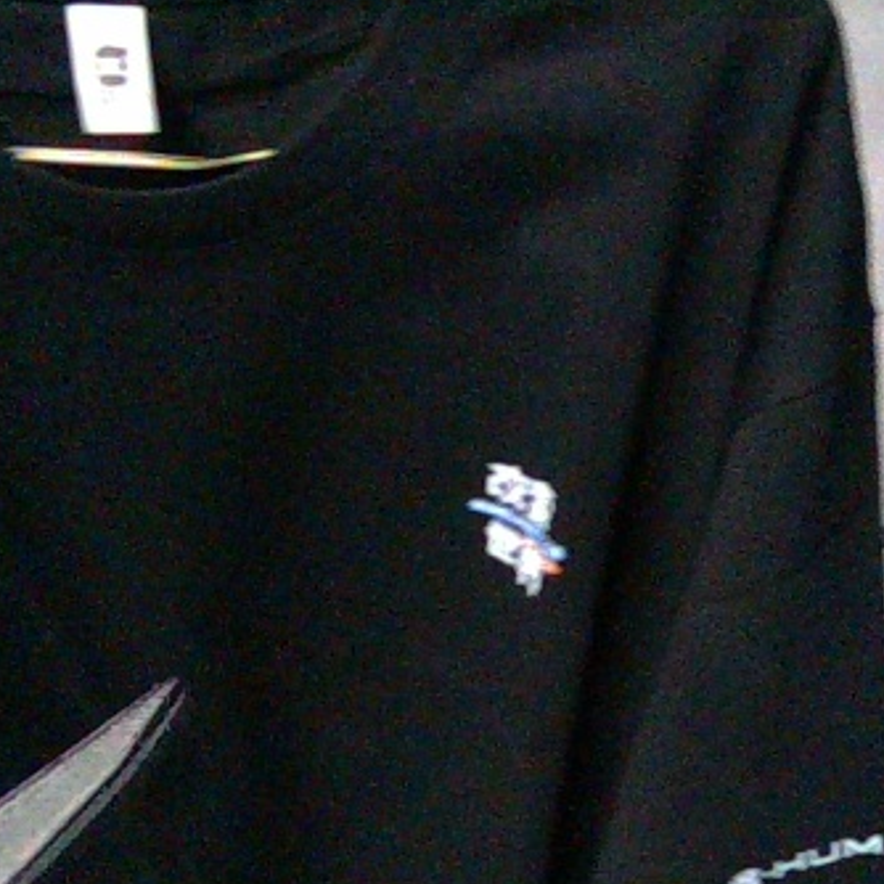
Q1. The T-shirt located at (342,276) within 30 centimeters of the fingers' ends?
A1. Yes.

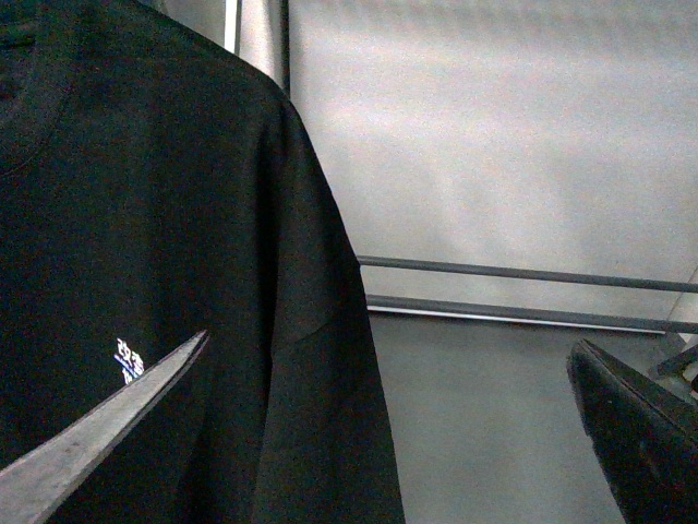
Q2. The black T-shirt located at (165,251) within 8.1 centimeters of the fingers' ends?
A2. No.

